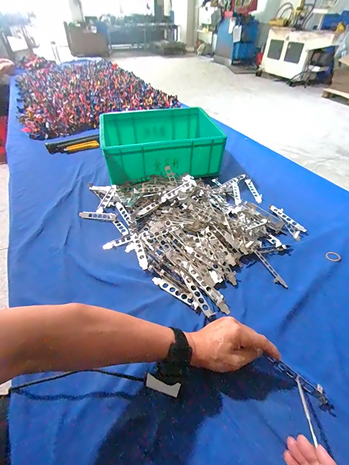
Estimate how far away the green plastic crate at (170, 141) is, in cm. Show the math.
Edge pixels: (101, 150), (226, 138)
Real size ≈ 46.5 cm
Size in pixels = √((226 - 101)² + (150 - 138)²) = 126 px
Focal length ≈ 220 px
Depth = focal length × real size / size in pixels = 220 × 46.5 / 126 = 81.2 cm
